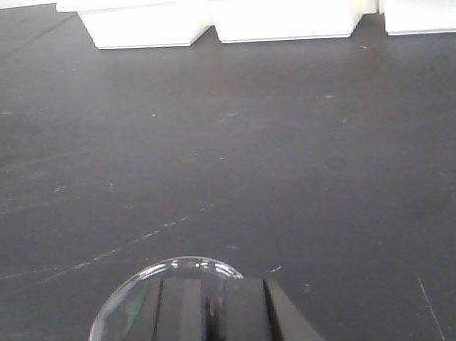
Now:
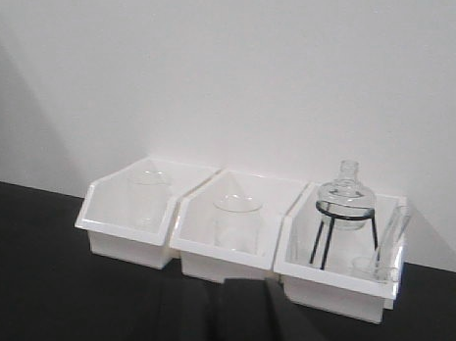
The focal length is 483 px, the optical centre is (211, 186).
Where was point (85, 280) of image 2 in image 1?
[86, 82]
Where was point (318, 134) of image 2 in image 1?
out of view
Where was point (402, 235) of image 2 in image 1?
out of view
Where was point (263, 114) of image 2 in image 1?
out of view
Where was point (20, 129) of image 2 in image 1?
out of view
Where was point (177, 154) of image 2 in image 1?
out of view
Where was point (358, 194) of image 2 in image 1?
out of view
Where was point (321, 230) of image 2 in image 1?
out of view
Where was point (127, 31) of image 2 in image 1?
out of view
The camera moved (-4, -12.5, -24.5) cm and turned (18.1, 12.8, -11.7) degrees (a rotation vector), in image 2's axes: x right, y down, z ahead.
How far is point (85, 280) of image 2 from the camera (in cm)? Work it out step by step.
In image 1: (86, 82)
Lens distortion: small
With the camera's turn undone = (86, 82) rotated by (-18.1, -12.8, 11.7) degrees = (-23, 198)
Shift in x = -23 - 85 = -108 px
Pixels from centre = -23 - 211 = -234 px
Depth = (focal length × move right - pixels from centre × move ahead) / shift = (483 × (-4) - (-234) × (-24.5)) / (-108) = (-1932 - 5733) / (-108) = -7665 / (-108) = 71.0 cm
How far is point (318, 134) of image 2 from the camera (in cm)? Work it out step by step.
In image 1: out of view, so can't triangulate
Depth by eye ≈ 80.2 cm
